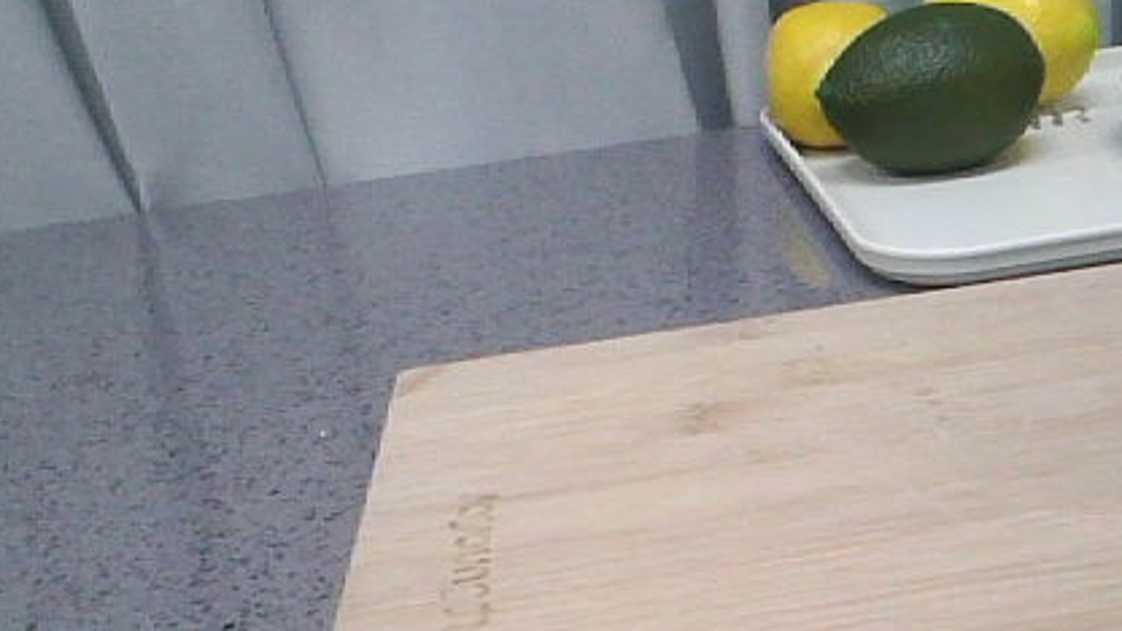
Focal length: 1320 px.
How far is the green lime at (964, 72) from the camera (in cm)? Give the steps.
Physical size ≈ 7.8 cm
Edges: (848, 142), (1029, 33)
Apparent size = √((1029 − 848)² + (142 − 33)²) = 211 px
Depth = focal length × physical size ÷ apparent size = 1320 × 7.8 ÷ 211 = 48.8 cm
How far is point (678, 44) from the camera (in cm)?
66.3
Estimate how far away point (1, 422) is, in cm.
42.4
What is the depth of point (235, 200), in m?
0.653
